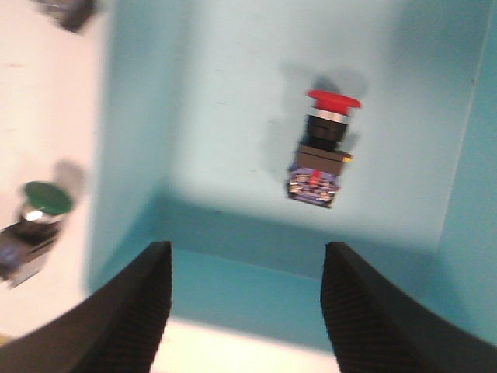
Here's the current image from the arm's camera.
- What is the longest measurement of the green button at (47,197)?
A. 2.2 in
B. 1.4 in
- B
